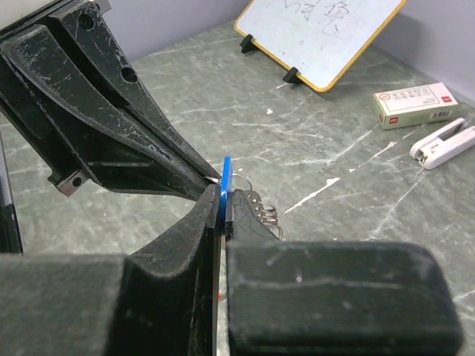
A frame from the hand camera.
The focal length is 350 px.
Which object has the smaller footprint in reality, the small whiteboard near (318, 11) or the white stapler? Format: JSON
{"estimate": "white stapler"}
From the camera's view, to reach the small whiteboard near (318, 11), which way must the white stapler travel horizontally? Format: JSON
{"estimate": "left"}
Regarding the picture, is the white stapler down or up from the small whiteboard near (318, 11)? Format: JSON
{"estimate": "down"}
